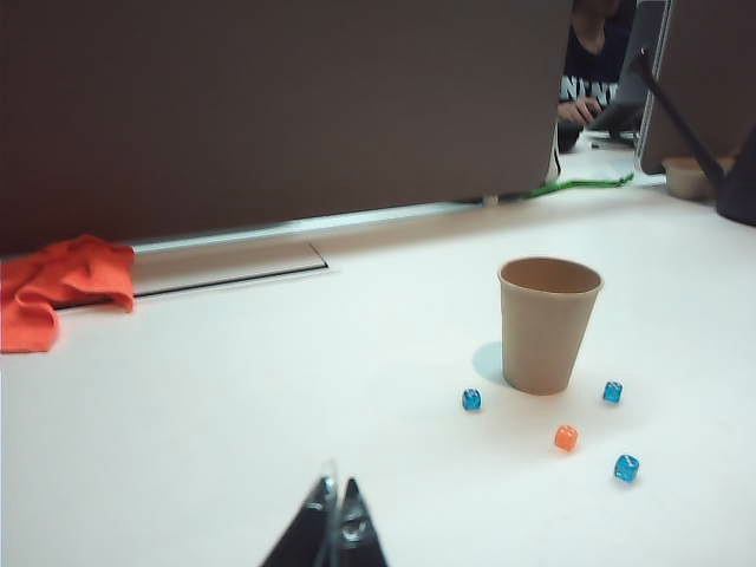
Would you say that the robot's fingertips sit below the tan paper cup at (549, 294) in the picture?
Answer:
yes
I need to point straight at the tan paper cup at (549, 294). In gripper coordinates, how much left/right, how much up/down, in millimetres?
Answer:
right: 120 mm, then down: 109 mm
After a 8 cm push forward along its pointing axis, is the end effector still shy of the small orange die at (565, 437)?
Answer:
yes
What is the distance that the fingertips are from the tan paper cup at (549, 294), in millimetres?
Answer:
309 mm
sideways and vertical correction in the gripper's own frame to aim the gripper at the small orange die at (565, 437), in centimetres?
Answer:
right: 12.7 cm, then down: 18.7 cm
